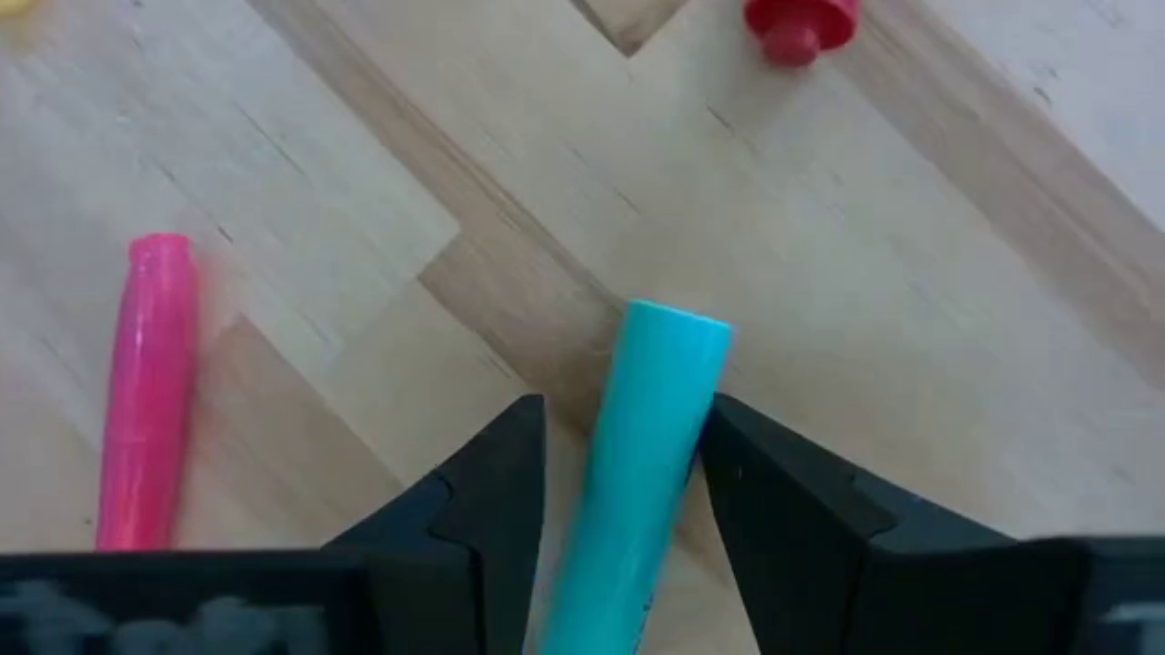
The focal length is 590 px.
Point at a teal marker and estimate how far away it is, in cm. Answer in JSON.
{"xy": [641, 453], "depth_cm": 9.8}
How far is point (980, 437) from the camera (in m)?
0.111
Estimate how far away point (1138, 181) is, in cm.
10.6
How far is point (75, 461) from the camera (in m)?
0.126
